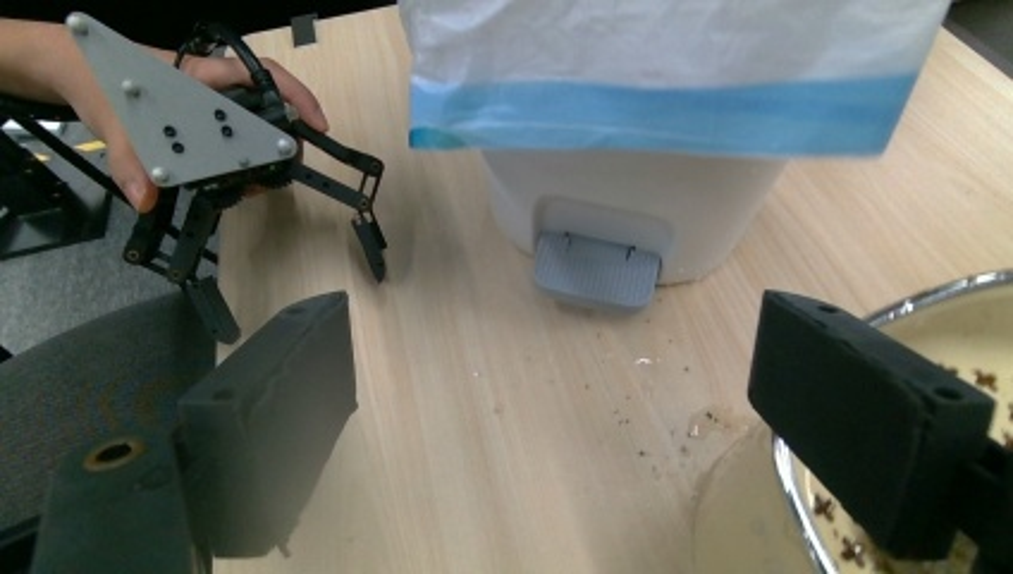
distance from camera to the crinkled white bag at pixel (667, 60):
0.142 metres
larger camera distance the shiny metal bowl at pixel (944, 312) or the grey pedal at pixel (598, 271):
the grey pedal
